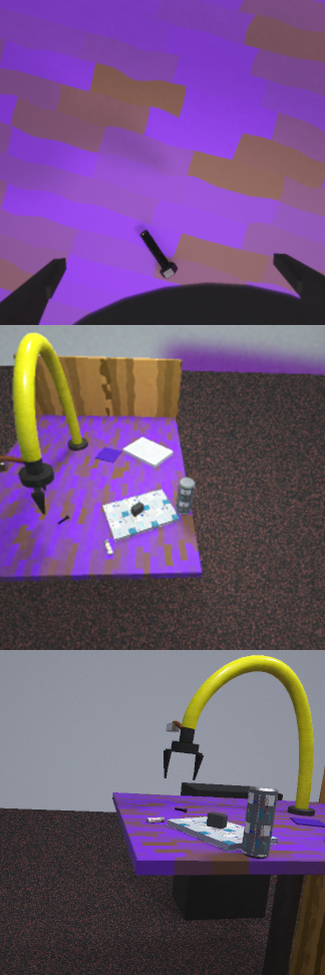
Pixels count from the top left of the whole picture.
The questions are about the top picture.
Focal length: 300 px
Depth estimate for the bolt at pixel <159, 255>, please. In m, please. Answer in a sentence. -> From where the picture was taken, the bolt at pixel <159, 255> is about 0.239m away.
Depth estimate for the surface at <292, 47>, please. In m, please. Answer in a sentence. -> From where the picture was taken, the surface at <292, 47> is about 0.236m away.
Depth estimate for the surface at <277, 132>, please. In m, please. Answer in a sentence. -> From where the picture was taken, the surface at <277, 132> is about 0.241m away.
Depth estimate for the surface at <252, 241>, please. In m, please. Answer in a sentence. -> From where the picture was taken, the surface at <252, 241> is about 0.248m away.
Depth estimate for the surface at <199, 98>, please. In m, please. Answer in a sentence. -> From where the picture was taken, the surface at <199, 98> is about 0.238m away.
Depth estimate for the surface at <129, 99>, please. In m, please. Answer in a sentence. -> From where the picture was taken, the surface at <129, 99> is about 0.237m away.
